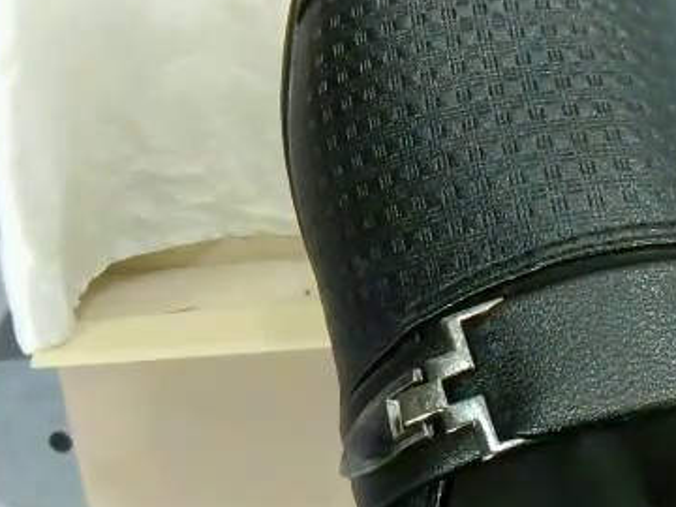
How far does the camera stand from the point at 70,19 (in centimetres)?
23.5

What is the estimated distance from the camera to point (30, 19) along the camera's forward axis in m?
0.21

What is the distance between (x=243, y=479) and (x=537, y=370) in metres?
0.32

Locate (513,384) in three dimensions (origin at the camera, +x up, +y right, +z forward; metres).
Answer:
(-0.018, 0.024, 0.091)

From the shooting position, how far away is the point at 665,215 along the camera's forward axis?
94 millimetres

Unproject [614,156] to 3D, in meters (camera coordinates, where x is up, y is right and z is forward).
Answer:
(0.015, 0.042, 0.097)

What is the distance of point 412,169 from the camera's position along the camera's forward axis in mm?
111

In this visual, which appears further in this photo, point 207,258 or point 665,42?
point 207,258

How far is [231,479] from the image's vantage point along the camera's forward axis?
381 millimetres

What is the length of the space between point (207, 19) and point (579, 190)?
0.27 m

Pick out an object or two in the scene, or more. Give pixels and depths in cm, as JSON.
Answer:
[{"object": "buckle", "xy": [438, 404], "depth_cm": 9.8}]

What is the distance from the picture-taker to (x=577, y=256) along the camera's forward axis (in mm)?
94

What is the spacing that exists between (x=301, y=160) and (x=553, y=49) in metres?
0.06

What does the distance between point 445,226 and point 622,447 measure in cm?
4.2

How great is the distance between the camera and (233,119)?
1.099 feet

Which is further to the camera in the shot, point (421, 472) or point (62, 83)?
point (62, 83)

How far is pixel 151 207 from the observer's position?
0.33m

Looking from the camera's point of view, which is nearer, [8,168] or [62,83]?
[8,168]
